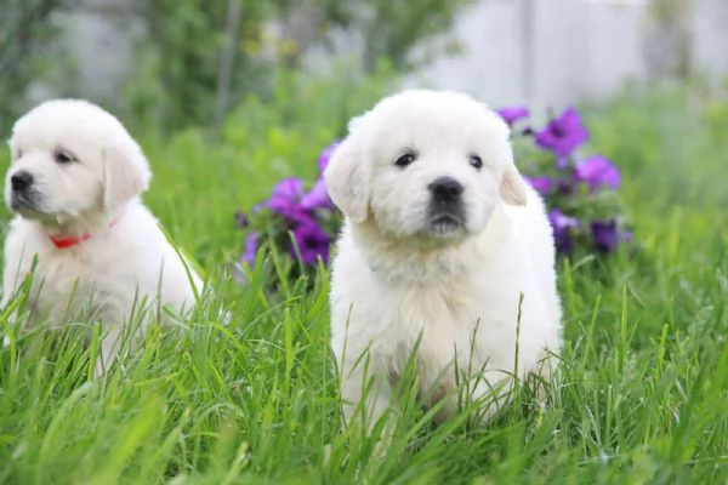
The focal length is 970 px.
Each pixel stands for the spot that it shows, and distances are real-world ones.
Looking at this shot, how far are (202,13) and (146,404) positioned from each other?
7292mm

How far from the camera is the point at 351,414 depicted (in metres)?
2.62

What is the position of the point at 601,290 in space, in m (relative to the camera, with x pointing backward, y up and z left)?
(-4.20, -0.21, -1.03)

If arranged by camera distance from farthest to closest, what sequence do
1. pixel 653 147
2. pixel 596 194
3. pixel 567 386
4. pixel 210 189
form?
pixel 653 147
pixel 210 189
pixel 596 194
pixel 567 386

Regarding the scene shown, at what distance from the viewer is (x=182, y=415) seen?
2.38 meters

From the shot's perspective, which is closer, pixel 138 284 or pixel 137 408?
pixel 137 408

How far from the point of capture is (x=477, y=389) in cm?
266

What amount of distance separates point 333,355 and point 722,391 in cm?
119

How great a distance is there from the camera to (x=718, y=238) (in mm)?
4195

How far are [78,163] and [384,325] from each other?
1.43 meters

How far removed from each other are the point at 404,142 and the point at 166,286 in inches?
48.6

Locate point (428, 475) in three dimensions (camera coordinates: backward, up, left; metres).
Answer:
(-1.97, -0.48, -0.13)

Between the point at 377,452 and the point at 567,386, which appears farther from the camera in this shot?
the point at 567,386

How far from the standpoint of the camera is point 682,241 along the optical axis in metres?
5.54

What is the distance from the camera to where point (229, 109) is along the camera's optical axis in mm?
9516

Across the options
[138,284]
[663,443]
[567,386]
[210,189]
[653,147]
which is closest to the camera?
[663,443]

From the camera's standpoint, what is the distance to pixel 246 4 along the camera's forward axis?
952 centimetres

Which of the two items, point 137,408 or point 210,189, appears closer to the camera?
point 137,408

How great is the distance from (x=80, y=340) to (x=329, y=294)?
2.53ft

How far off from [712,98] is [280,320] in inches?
584

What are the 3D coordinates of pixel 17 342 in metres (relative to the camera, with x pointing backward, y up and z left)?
(-2.71, -0.28, 0.97)

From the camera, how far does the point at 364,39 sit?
12.6 metres

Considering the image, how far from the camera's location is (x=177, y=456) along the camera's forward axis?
228 centimetres
